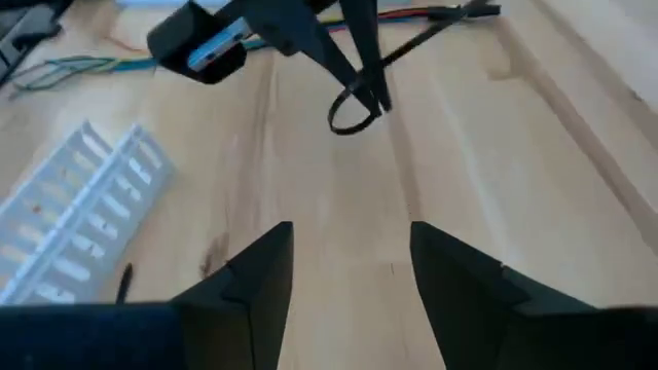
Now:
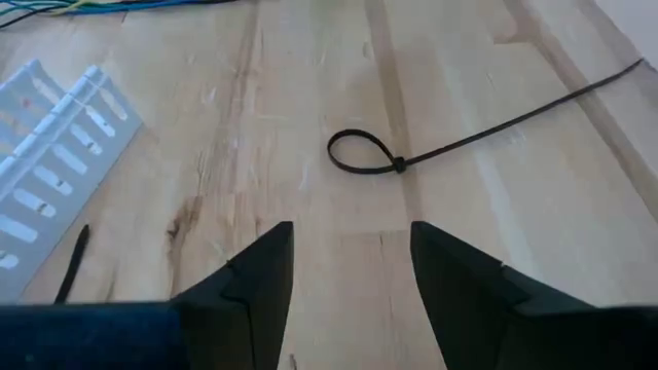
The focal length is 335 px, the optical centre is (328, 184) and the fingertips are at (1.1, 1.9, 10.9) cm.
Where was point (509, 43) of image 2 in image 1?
[503, 80]
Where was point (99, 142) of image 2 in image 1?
[138, 188]
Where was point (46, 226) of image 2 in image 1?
[97, 265]
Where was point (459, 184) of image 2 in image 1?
[460, 213]
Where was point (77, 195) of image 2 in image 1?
[121, 236]
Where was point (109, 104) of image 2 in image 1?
[148, 155]
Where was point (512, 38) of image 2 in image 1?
[506, 75]
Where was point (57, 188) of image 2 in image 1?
[103, 231]
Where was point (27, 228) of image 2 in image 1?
[82, 268]
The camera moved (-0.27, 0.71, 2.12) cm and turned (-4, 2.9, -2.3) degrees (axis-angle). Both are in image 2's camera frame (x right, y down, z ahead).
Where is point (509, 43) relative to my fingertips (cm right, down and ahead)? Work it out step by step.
In image 1: (503, 80)
Lens distortion: small
Without the rotation = (503, 80) rotated by (4, -2.9, 2.3) degrees = (490, 64)
Disparity in y = 64 − 43 = 21 px
Pixels from centre = 64 − 184 = -120 px
Depth = (focal length × move down − pixels from centre × move ahead) ÷ disparity = (335 × 0.71 − (-120) × 2.12) ÷ 21 = (237.85 − (-254.4)) ÷ 21 = 492.25 ÷ 21 = 23.4 cm
Right of the camera ≈ 12.8 cm
Down from the camera ≈ -10.0 cm
From the fingertips = (right, down, depth) − fingertips = (12.8, -10.0, 23.4) − (1.1, 1.9, 10.9) = (11.7, -11.9, 12.5) cm
Between the fingers? no
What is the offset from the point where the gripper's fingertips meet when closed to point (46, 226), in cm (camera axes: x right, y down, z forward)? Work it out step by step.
In image 1: (97, 265)
Lens distortion: small
Without the rotation = (97, 265) rotated by (4, -2.9, 2.3) degrees = (72, 233)
Disparity in x = 72 − 46 = 26 px
Pixels from centre = 72 − 328 = -256 px
Depth = (focal length × move right − pixels from centre × move ahead) ÷ disparity = (335 × (-0.27) − (-256) × 2.12) ÷ 26 = (-90.45 − (-542.72)) ÷ 26 = 452.27 ÷ 26 = 17.4 cm
Right of the camera ≈ -14.8 cm
Down from the camera ≈ 2.2 cm
From the fingertips = (right, down, depth) − fingertips = (-14.8, 2.2, 17.4) − (1.1, 1.9, 10.9) = (-15.9, 0.3, 6.5) cm
Between the fingers? no
